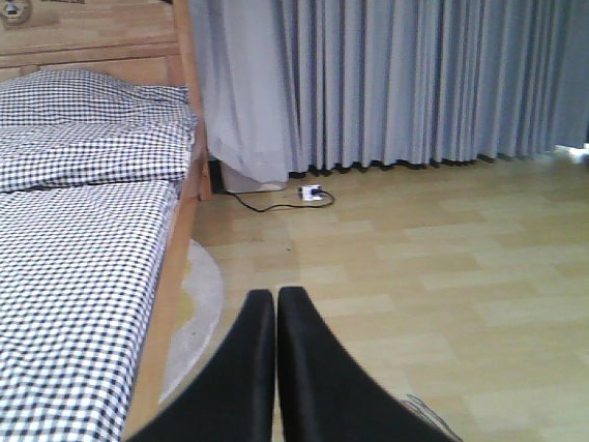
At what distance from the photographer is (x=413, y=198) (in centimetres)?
237.1

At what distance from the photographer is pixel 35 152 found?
1521 millimetres

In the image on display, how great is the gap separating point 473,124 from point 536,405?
1766mm

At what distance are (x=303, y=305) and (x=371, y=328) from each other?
148.2cm

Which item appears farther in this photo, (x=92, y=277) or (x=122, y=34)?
(x=122, y=34)

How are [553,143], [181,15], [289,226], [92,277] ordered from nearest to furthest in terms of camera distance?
[92,277], [181,15], [289,226], [553,143]

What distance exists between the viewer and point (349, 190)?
2481 mm

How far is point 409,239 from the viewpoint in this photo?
202.3 centimetres

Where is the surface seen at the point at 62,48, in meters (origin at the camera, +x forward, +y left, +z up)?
(1.932, 0.894, 0.668)

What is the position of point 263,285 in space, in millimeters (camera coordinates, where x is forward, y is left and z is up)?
(1777, 106, -220)

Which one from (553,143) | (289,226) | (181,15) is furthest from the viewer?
(553,143)

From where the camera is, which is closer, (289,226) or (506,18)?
(289,226)

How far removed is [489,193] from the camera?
2.514m

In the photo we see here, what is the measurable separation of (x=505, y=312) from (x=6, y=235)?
1.447 meters

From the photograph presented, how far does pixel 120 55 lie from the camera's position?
6.524 feet

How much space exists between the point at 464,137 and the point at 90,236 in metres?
2.180

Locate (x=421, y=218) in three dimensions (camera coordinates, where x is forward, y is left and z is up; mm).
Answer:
(2291, -559, 11)

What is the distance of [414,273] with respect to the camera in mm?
1888

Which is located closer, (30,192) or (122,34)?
(30,192)

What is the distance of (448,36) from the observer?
2.583 metres

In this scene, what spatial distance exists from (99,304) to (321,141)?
1.858 m

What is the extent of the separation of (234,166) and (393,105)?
93.3 cm

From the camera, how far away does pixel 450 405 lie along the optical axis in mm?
1339
